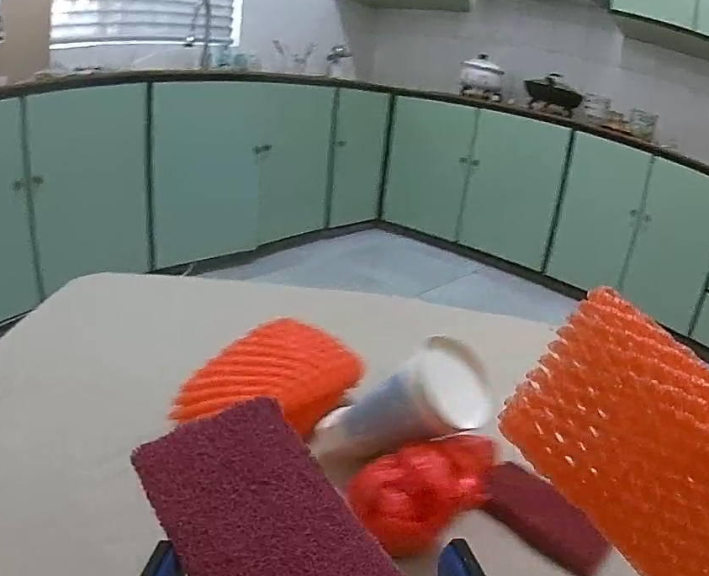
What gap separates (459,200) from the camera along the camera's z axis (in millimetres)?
2406

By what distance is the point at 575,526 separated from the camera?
0.238 meters

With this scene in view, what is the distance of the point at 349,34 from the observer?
2827 millimetres

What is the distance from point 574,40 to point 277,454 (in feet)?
9.278

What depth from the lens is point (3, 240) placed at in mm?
1254

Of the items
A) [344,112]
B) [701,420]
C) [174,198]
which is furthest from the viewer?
[344,112]

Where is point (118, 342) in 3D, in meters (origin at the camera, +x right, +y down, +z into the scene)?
(-0.188, 0.037, 0.380)

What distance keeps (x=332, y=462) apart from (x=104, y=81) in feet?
4.977

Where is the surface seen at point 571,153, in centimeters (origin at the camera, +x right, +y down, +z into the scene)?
(91.1, -61.1, 201.7)

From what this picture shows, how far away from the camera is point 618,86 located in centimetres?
222.7

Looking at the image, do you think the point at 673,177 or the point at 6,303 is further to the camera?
the point at 673,177

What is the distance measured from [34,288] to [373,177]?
5.560ft

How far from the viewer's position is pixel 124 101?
1442 mm

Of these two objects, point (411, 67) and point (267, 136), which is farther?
point (411, 67)

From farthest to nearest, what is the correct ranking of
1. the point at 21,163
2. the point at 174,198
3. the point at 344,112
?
the point at 344,112 → the point at 174,198 → the point at 21,163

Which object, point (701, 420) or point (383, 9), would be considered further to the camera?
point (383, 9)

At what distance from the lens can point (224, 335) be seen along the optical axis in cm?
40.6

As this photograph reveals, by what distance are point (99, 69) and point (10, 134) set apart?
1.929 feet

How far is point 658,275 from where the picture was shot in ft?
6.150

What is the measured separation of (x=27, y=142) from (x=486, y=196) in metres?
1.858

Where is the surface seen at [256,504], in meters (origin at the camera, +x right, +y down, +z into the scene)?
(-0.022, 0.048, 0.106)

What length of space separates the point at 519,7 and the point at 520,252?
1410mm

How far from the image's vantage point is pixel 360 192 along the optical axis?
2.531 m
